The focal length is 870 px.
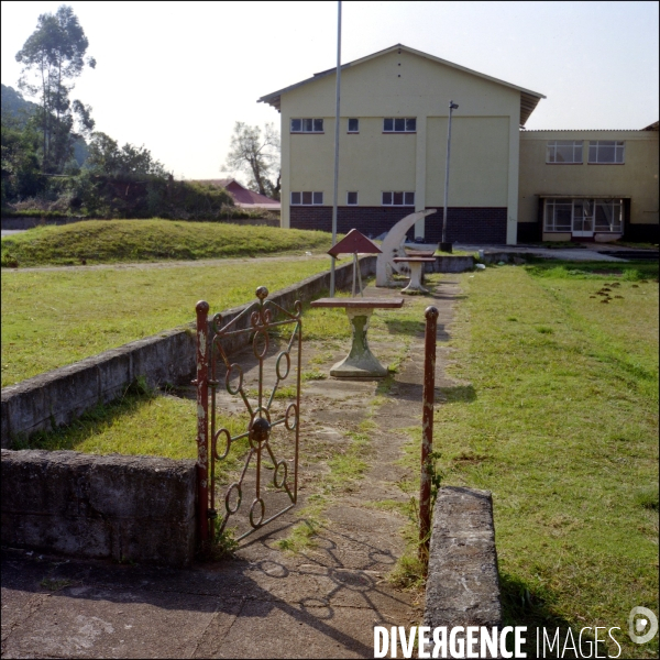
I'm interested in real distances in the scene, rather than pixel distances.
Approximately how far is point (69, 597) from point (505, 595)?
63.3 inches

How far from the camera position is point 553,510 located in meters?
4.25

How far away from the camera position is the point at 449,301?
1410 cm

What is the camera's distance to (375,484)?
453 centimetres

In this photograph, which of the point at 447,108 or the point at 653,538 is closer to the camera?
the point at 653,538

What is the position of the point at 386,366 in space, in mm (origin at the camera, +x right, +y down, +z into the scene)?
(521, 339, 7973)

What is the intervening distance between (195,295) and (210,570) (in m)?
9.78

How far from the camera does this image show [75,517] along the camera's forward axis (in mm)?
3295

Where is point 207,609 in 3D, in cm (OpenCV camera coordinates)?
(-41, 94, 291)

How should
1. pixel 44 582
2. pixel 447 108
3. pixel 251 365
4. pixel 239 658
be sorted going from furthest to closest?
pixel 447 108 → pixel 251 365 → pixel 44 582 → pixel 239 658

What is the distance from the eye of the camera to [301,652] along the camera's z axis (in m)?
2.66

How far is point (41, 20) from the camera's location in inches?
590

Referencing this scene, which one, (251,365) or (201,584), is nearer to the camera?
(201,584)

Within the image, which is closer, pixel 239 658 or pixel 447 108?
pixel 239 658

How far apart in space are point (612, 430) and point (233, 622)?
3.73 meters

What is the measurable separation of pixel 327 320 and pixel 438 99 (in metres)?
23.8

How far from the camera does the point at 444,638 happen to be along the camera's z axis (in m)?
2.44

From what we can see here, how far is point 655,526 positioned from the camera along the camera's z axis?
4.19 meters

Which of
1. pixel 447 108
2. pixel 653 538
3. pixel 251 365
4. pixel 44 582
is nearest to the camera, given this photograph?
pixel 44 582

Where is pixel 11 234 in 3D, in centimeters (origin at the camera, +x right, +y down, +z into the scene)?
(-789, -236, 2147)

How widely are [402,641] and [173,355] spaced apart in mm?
4427

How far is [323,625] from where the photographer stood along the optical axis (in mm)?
2836

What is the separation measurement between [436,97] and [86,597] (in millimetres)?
31355
